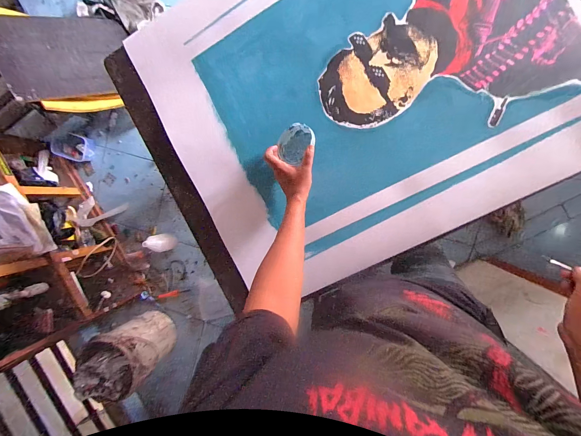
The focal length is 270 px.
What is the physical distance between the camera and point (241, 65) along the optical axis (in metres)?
0.66

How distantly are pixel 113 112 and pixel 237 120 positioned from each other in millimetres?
1183

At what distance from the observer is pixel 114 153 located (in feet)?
4.88

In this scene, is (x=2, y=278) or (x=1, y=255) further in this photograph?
(x=1, y=255)

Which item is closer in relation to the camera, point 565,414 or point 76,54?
point 565,414

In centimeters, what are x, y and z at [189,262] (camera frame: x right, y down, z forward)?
(-56.3, 24.9, 152.4)

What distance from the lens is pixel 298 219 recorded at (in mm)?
552

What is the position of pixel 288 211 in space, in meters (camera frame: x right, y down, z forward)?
(-0.004, -0.013, 0.566)

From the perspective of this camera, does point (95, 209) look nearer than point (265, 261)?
No

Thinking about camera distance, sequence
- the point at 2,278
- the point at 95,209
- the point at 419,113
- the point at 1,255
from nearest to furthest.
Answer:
the point at 419,113 < the point at 2,278 < the point at 1,255 < the point at 95,209

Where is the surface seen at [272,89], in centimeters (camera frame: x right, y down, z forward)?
(-4.2, -30.1, 64.3)

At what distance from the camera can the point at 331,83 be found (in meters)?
0.62

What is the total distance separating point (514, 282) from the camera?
938 millimetres

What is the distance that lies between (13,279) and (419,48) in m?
1.57

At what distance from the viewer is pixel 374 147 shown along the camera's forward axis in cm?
63.4

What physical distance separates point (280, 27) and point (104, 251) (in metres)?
1.40

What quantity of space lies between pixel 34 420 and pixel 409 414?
2340 millimetres

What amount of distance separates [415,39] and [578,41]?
307mm

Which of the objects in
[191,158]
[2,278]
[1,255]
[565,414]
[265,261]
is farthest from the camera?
[1,255]

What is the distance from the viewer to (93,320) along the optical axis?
4.749ft

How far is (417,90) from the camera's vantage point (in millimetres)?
597

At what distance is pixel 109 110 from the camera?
1437mm

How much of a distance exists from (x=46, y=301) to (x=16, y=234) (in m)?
0.30
